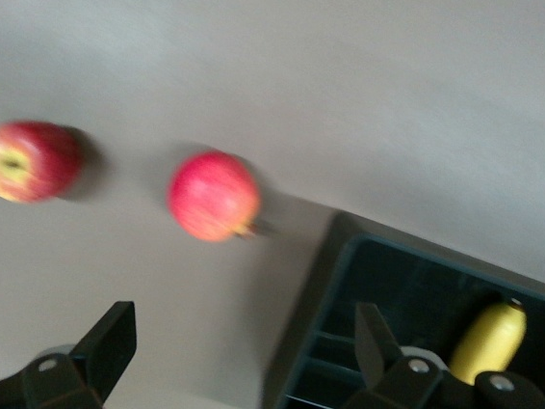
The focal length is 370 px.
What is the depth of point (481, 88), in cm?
35.7
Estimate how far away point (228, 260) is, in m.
0.388
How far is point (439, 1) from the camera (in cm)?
34.1
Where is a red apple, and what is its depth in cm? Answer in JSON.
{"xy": [23, 161], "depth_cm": 30.1}
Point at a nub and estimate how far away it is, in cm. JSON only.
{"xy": [213, 195], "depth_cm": 30.1}
